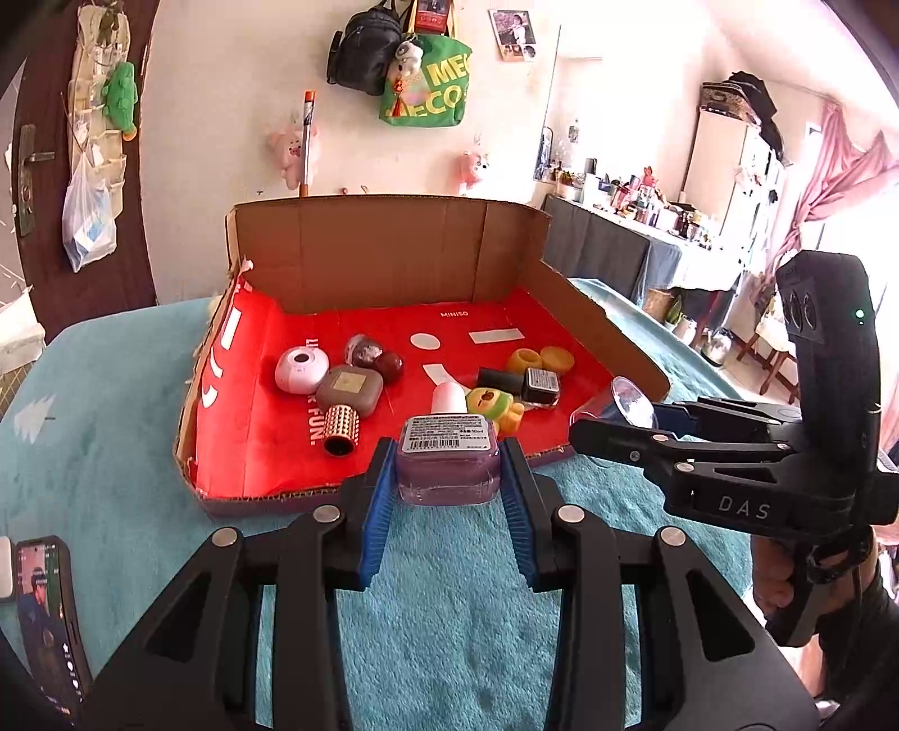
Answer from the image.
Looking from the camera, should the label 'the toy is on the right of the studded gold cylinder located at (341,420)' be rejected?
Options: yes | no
no

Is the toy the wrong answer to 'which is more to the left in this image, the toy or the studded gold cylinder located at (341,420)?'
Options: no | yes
yes

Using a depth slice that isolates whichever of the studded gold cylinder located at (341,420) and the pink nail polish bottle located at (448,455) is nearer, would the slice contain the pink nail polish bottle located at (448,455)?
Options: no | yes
yes

